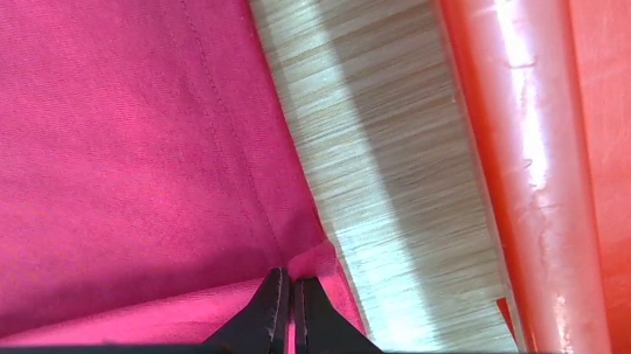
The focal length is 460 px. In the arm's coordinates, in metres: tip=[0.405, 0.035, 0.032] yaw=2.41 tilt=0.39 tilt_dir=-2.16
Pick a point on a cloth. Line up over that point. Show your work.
Cloth: at (116, 185)
Spot straight below the gripper: (295, 259)
Error right in the picture: about -0.060 m
Error up in the picture: about 0.027 m
Picture right, in the arm's axes = (cos(yaw), sin(yaw)) = (cos(2.41), sin(2.41)) = (-0.744, 0.668)
Picture up, in the arm's axes = (-sin(yaw), cos(yaw)) = (-0.668, -0.744)
Move = error right * picture right + error up * picture up = -0.060 * (-0.744, 0.668) + 0.027 * (-0.668, -0.744) = (0.027, -0.060) m
Target = tip + move = (0.405, 0.035) + (0.027, -0.060) = (0.432, -0.025) m
Distance to move = sqrt(0.027^2 + (-0.060)^2) = 0.066 m
Lined up before the move (within 0.02 m)? 0.066 >= 0.02, so no
